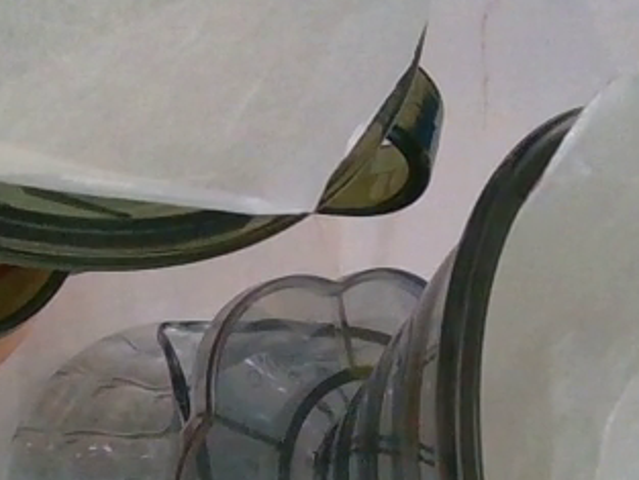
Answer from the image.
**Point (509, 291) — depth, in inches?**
3.8 inches.

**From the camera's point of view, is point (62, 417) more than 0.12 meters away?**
Yep.

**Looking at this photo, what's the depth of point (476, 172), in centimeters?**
38.0 centimeters.

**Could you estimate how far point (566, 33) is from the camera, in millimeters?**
463 millimeters.

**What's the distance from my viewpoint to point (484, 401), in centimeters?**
9.0 centimeters.

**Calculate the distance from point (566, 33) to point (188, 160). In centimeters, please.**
42.3 centimeters.

